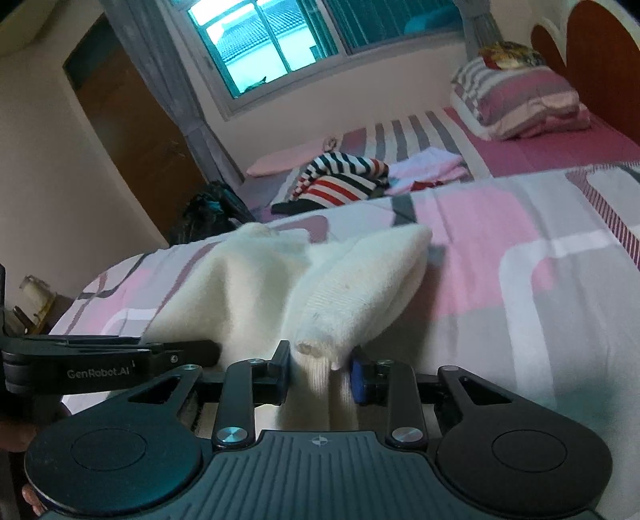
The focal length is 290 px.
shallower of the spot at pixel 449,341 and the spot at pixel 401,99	spot at pixel 449,341
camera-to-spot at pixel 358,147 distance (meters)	1.364
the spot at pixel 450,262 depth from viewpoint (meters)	0.229
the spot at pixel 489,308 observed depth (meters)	0.182
